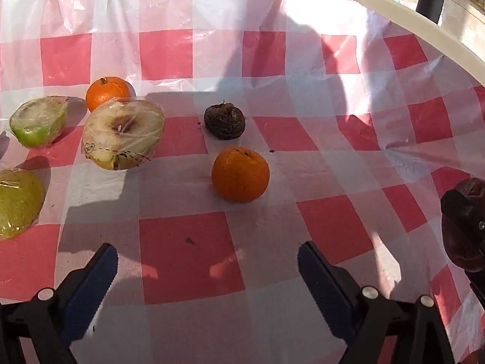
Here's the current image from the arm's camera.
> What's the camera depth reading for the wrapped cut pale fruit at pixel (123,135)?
0.151 m
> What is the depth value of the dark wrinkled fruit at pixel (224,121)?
0.194 m
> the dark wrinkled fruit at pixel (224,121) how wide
0.036 m
